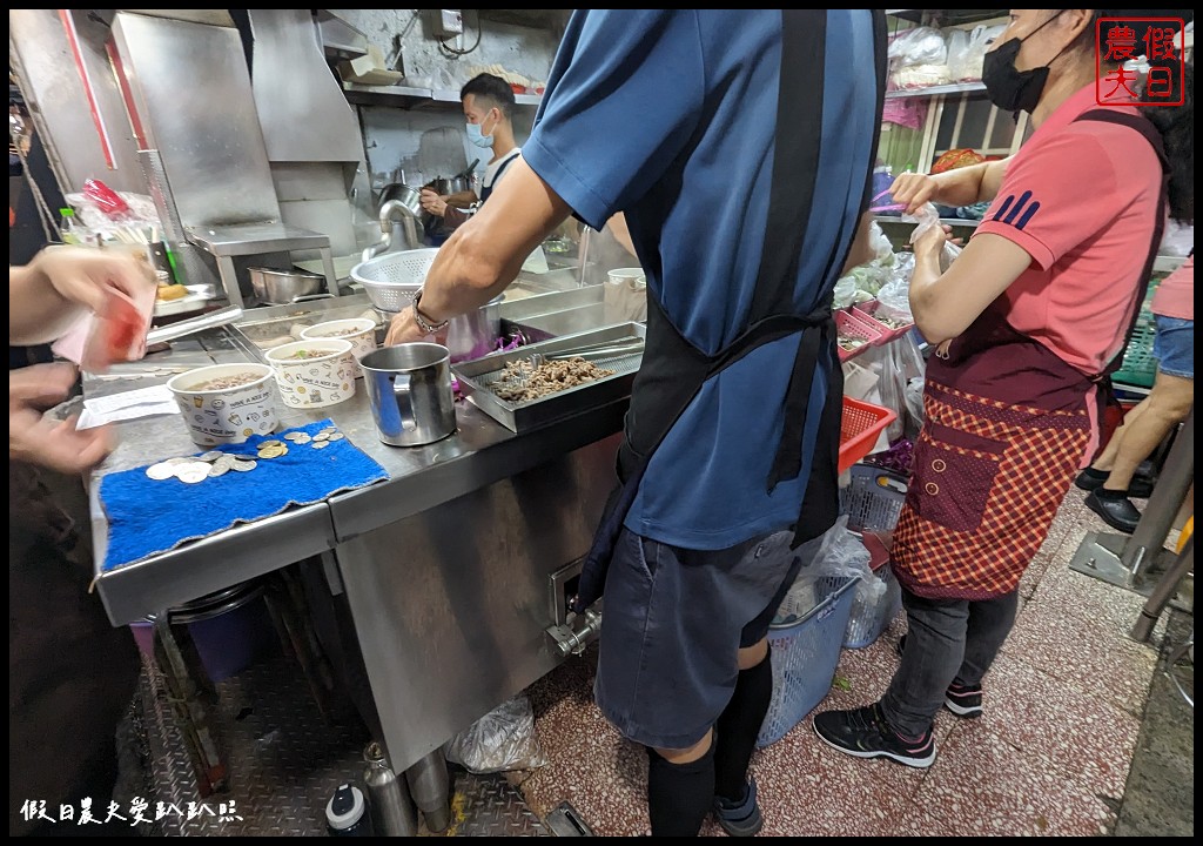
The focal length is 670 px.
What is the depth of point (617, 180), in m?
0.685
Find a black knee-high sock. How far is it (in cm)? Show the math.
Pixel: (741, 729)
Opposite edges: (721, 797), (770, 651)
Apparent span = √((770 − 721)² + (797 − 651)²) = 154 px
True span ≈ 26.1 cm
Depth = focal length × true span ÷ apparent span = 670 × 26.1 ÷ 154 = 113.6 cm
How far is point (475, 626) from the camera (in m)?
1.112
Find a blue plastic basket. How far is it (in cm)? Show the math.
Pixel: (806, 657)
Opposite edges: (763, 747), (842, 577)
Apparent span = √((842 − 763)² + (747 − 577)²) = 187 px
True span ≈ 38.4 cm
Depth = focal length × true span ÷ apparent span = 670 × 38.4 ÷ 187 = 137.6 cm
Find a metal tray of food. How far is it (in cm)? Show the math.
Pixel: (564, 400)
Opposite edges: (468, 397), (642, 354)
Apparent span = √((642 − 468)² + (397 − 354)²) = 179 px
True span ≈ 28.0 cm
Depth = focal length × true span ÷ apparent span = 670 × 28.0 ÷ 179 = 104.8 cm
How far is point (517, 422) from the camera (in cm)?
93.2
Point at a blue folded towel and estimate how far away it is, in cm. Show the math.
Pixel: (226, 494)
Opposite edges: (109, 528), (369, 457)
Apparent span = √((369 − 109)² + (528 − 457)²) = 270 px
True span ≈ 32.3 cm
Depth = focal length × true span ÷ apparent span = 670 × 32.3 ÷ 270 = 80.2 cm
